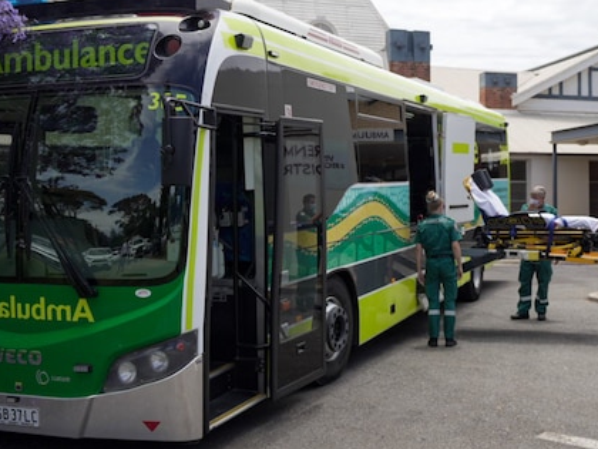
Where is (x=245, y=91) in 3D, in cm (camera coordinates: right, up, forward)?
(-39, 97, 631)

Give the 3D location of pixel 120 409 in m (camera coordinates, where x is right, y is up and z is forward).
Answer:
(-1.13, -1.18, 5.66)

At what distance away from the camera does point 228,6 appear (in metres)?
6.55

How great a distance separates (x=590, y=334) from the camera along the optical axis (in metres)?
10.5

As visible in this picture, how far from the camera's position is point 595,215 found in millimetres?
28334

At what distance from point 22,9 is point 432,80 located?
2709cm

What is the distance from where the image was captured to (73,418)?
573cm

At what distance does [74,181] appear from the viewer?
5760 mm

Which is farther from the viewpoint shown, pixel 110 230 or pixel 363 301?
pixel 363 301

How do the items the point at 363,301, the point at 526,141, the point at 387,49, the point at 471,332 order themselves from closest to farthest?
the point at 363,301 < the point at 471,332 < the point at 526,141 < the point at 387,49

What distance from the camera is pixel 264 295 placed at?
21.4 feet

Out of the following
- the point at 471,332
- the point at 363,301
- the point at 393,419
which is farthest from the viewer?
the point at 471,332

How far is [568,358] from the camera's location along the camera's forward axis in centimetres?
900

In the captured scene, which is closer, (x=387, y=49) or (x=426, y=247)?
(x=426, y=247)

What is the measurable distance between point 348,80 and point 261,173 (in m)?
2.03

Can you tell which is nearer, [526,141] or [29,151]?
[29,151]

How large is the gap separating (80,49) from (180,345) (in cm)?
215

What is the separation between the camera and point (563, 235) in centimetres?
1030

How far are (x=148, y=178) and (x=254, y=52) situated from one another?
1444mm

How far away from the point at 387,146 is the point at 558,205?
1963 centimetres

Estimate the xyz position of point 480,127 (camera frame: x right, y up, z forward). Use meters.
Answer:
(2.86, 1.53, 13.27)

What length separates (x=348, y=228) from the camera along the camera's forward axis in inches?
319

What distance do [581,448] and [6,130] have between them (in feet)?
14.8
